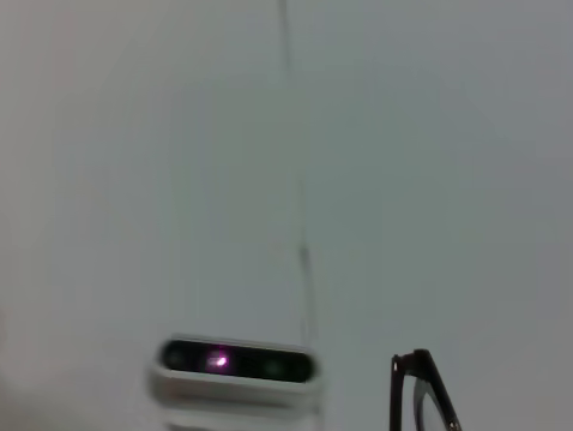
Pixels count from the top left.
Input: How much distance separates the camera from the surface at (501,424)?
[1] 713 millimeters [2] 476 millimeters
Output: 1
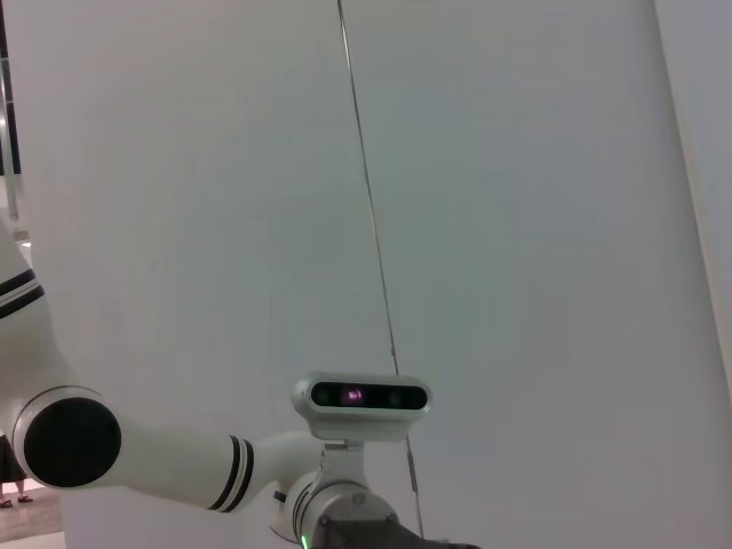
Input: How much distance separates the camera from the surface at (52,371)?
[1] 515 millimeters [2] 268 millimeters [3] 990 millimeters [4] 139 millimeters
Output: 1
